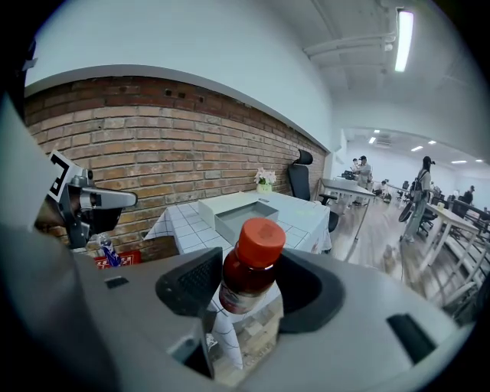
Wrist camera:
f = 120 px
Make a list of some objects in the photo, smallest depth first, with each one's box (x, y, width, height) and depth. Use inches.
gray box: [215, 201, 64, 45]; 17.8 in
potted white flower: [255, 168, 21, 25]; 34.5 in
black office chair: [287, 149, 51, 83]; 51.9 in
wooden table: [320, 178, 55, 84]; 61.1 in

